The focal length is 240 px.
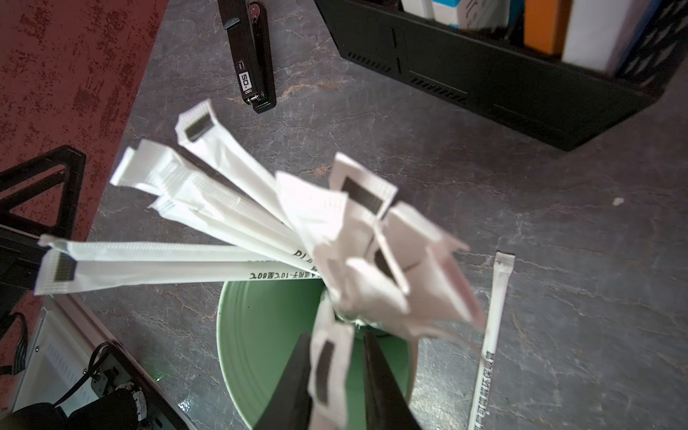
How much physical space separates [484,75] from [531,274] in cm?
16.2

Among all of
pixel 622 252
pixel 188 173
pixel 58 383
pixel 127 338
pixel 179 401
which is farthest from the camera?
pixel 58 383

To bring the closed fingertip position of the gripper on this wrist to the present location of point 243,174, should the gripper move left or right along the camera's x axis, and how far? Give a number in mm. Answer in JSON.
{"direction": "left", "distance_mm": 35}

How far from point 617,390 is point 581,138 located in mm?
185

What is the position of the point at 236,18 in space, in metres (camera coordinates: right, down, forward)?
(-0.124, -0.215, 0.289)

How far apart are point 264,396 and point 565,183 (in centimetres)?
27.7

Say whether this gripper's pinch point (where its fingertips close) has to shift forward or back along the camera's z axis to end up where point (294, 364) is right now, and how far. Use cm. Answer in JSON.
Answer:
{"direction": "back", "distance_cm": 1.7}

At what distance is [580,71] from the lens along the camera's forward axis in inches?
5.55

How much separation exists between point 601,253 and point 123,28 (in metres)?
0.72

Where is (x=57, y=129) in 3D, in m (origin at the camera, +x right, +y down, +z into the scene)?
(-0.470, -0.126, 0.400)

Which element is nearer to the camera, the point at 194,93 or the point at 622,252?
the point at 622,252

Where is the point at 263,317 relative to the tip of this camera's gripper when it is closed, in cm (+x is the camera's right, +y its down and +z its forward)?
(-5.1, 1.5, 6.4)

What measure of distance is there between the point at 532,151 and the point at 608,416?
8.09 inches

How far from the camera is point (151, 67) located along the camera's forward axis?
41.7 centimetres

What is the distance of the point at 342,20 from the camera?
0.23m

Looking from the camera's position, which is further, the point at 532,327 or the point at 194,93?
the point at 194,93

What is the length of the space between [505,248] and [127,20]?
66.6 centimetres

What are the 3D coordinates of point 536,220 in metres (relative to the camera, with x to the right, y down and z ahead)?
(0.175, 0.008, 0.214)

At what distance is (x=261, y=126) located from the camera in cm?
32.7

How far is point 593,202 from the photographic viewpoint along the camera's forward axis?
0.20 m

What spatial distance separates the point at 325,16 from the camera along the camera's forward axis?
0.766 feet

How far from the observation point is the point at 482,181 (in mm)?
231

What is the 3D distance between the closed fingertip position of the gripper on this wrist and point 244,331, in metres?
0.08

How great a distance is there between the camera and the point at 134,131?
418 mm

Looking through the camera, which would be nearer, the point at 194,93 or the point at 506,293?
the point at 506,293

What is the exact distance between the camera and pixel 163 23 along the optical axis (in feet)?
1.37

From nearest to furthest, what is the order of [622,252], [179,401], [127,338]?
[622,252]
[179,401]
[127,338]
